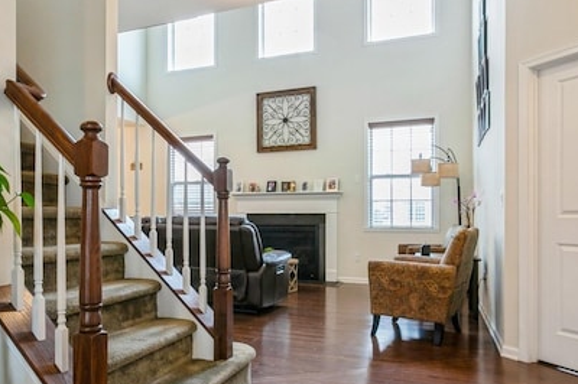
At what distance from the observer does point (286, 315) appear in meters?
4.67

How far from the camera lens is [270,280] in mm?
4683

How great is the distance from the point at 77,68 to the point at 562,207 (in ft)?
10.5

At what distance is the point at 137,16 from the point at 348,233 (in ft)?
14.7

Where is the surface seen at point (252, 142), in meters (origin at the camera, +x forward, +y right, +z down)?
(7.95, -0.64, -0.82)

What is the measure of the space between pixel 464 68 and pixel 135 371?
21.4 ft

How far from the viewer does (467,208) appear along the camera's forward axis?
586 cm

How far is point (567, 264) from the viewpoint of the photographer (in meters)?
3.25

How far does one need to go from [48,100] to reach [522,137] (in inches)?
125

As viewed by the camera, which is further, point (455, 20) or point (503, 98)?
point (455, 20)

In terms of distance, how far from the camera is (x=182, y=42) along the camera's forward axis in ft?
27.9

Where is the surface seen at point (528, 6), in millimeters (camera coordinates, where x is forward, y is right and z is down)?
(3495, 1567, -1225)

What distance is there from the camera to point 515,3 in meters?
3.59

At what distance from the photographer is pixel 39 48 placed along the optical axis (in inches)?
118

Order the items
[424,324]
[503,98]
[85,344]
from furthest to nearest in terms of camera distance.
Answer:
[424,324], [503,98], [85,344]

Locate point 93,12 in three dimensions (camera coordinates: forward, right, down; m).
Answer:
(2.89, -1.22, -1.11)

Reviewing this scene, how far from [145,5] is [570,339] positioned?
3.96 m

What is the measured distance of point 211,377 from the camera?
7.12ft

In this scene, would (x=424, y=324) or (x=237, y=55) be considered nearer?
(x=424, y=324)

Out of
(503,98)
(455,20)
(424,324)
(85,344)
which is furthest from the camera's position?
(455,20)

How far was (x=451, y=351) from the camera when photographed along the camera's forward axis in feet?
11.7

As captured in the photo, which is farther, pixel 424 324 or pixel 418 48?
pixel 418 48

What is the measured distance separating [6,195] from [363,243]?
6112 millimetres
